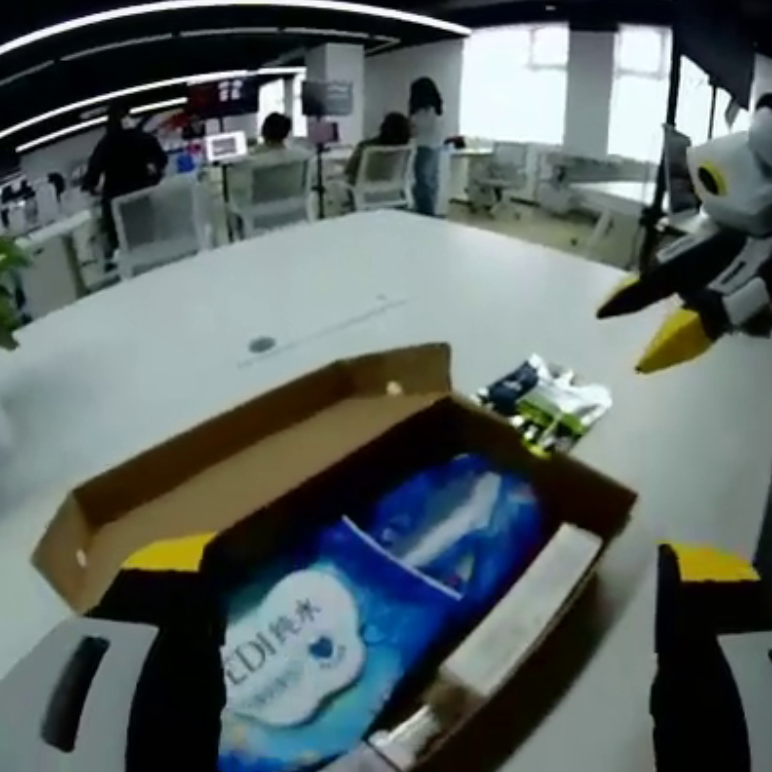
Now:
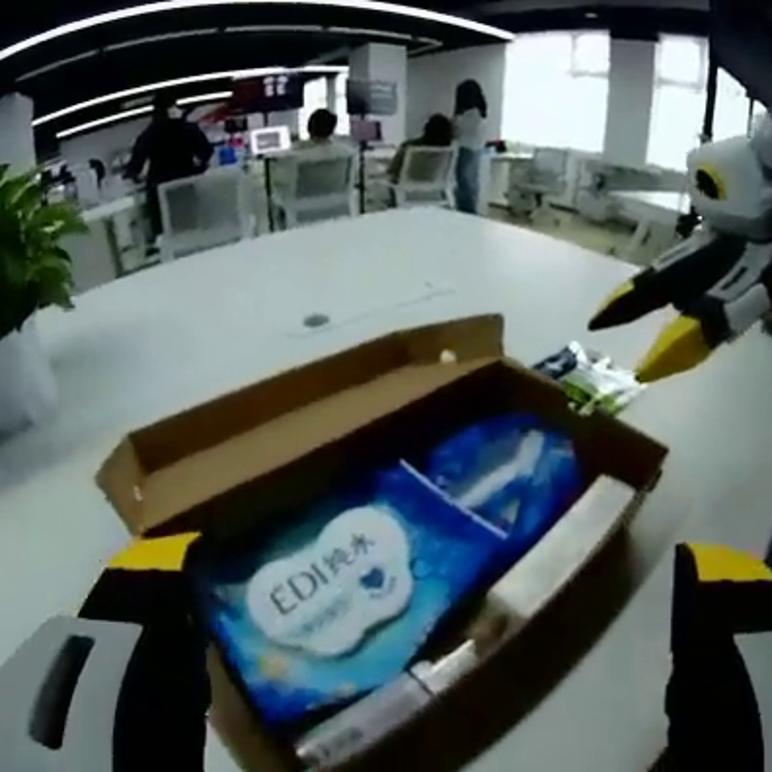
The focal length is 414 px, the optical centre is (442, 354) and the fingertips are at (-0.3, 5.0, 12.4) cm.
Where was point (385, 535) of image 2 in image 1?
[330, 600]
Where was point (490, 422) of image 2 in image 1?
[439, 467]
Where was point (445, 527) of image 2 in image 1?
[393, 590]
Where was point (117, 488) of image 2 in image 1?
[58, 560]
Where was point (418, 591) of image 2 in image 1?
[370, 659]
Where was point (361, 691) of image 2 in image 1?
[325, 757]
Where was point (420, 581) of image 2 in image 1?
[372, 648]
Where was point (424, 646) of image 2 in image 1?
[381, 714]
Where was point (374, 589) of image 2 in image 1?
[323, 659]
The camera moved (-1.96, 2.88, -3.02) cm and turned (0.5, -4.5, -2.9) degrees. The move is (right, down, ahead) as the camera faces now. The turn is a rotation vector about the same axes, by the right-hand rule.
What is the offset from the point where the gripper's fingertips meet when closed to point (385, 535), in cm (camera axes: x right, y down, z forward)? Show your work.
In image 1: (330, 600)
Lens distortion: too large to triangulate
Depth by eye ~ 23.3 cm
Right of the camera ~ -3.5 cm
Down from the camera ~ 11.0 cm
Offset = (right, down, depth) - fingertips = (-3.5, 11.0, 23.3) - (-0.3, 5.0, 12.4) = (-3.2, 6.0, 10.9) cm
Between the fingers? no
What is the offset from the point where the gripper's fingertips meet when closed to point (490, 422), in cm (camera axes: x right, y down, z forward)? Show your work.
In image 1: (439, 467)
Lens distortion: small
Corrected for the turn = (439, 467) rotated by (-0.5, 4.5, 2.9) degrees = (466, 472)
Disparity in y = 472 - 422 = 50 px
Pixels from centre = 472 - 354 = 118 px
Depth = (focal length * move down - pixels from centre * move ahead) / disparity = (414 * 2.88 - 118 * (-3.02)) / 50 = (1192.32 - (-356.36)) / 50 = 1548.68 / 50 = 31.0 cm
Right of the camera = (x - centre x) * depth / focal length = (490 - 442) * 31.0 / 414 = 3.6 cm
Down from the camera = (y - centre y) * depth / focal length = (422 - 354) * 31.0 / 414 = 5.1 cm
Offset = (right, down, depth) - fingertips = (3.6, 5.1, 31.0) - (-0.3, 5.0, 12.4) = (3.9, 0.1, 18.6) cm
Between the fingers? no
